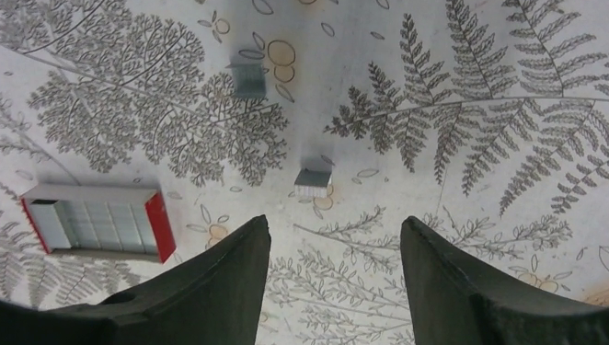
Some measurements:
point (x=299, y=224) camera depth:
0.19 metres
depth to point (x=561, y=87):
0.14 metres
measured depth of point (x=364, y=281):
0.20 metres
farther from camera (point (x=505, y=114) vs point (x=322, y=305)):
Point (x=322, y=305)
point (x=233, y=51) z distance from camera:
0.16 metres
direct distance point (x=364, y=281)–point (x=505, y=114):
0.10 metres
